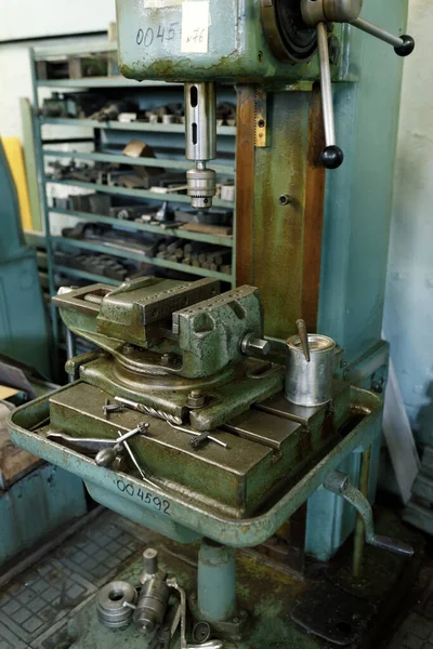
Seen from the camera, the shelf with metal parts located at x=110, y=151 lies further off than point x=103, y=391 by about 6.0 ft.
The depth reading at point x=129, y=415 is 6.7 ft.
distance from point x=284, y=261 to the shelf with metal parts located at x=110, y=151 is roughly 5.7 ft
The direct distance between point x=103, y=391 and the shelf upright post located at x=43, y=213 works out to 6.2 ft.
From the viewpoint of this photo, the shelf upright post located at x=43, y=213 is 12.7 ft away.
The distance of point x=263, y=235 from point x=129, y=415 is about 2.2 ft.
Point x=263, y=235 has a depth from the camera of 8.1 ft.
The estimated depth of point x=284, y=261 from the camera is 8.0 ft.
